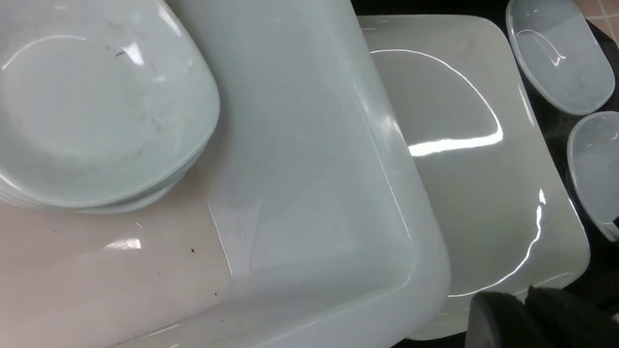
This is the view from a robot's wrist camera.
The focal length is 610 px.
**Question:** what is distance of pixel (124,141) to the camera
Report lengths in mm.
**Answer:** about 313 mm

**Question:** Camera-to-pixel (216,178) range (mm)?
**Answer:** about 352 mm

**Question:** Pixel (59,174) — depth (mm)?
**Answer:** about 281 mm

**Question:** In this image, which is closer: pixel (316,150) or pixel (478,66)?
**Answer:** pixel (316,150)

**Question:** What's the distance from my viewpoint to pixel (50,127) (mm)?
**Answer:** about 299 mm

